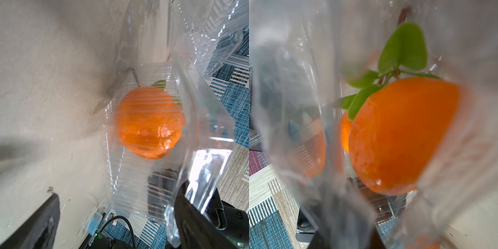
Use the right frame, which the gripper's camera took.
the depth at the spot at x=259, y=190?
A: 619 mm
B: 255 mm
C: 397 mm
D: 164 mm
A: 619 mm
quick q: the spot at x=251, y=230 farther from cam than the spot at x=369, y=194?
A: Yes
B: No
A: Yes
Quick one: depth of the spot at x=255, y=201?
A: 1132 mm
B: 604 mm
B: 604 mm
